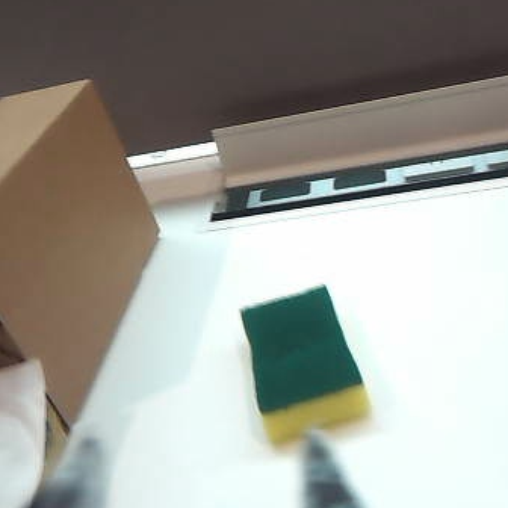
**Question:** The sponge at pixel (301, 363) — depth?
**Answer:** around 18.1 in

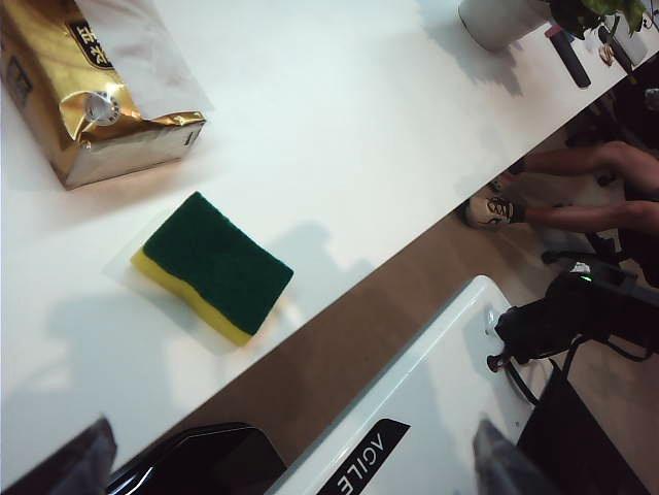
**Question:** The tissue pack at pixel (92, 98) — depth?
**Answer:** around 12.0 in

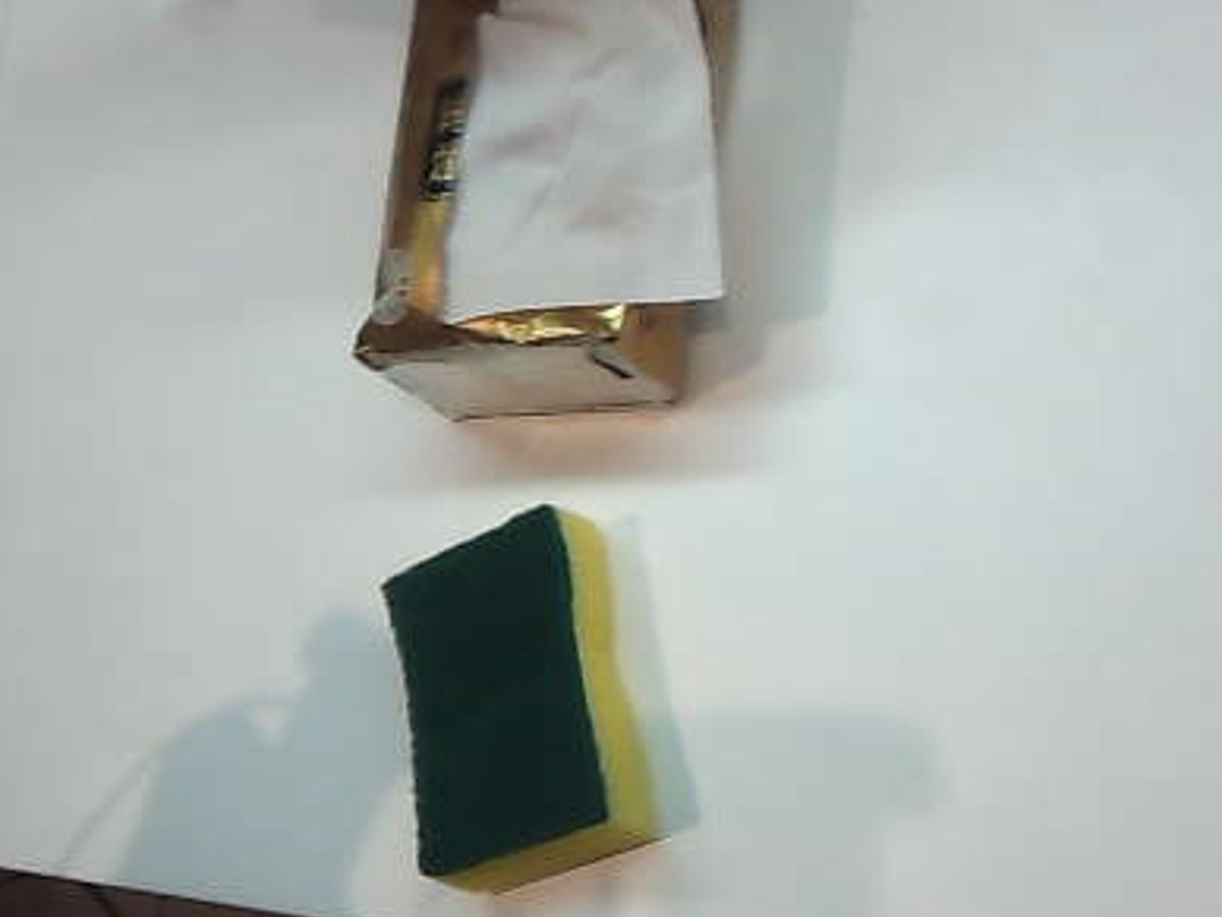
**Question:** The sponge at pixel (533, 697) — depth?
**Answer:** around 16.9 in

